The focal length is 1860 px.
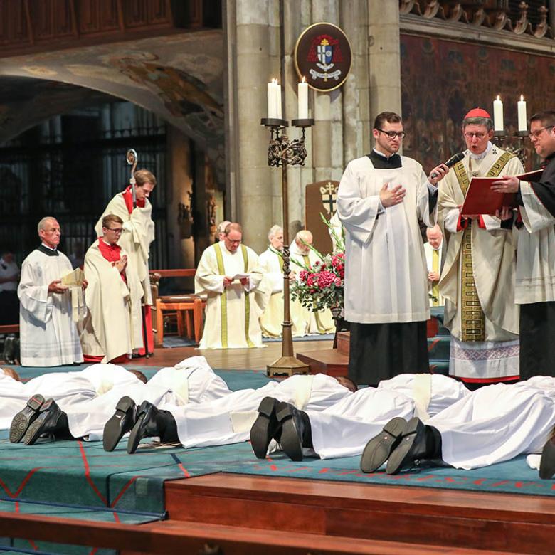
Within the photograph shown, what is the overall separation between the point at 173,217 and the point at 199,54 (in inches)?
318

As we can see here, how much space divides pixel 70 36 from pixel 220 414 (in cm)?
1699

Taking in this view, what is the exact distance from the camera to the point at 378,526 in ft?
22.1

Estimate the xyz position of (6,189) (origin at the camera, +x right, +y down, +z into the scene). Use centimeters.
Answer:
(-552, -179, 3786)

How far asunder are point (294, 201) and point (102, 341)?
603 cm

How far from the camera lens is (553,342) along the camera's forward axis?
11.0m

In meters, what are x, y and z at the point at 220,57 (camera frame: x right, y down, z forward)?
(-0.79, -3.03, 25.68)

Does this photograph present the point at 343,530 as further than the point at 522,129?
No

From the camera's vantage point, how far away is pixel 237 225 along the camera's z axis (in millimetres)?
20188

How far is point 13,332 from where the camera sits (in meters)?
20.0

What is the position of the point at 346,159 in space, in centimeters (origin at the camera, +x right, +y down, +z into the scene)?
(87, -151, 2363)

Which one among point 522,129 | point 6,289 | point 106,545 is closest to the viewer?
point 106,545

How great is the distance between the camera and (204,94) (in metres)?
27.6

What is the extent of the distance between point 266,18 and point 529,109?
592cm

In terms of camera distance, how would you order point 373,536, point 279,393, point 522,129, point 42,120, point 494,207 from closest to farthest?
1. point 373,536
2. point 279,393
3. point 494,207
4. point 522,129
5. point 42,120

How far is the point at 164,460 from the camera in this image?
8.51 m

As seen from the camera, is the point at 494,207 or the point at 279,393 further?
the point at 494,207

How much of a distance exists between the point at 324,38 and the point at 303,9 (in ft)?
1.62

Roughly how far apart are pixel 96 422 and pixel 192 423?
2.43 feet

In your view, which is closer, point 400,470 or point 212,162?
point 400,470

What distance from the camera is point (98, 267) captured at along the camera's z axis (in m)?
17.8

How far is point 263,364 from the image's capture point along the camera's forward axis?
646 inches

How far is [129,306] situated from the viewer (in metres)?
18.1
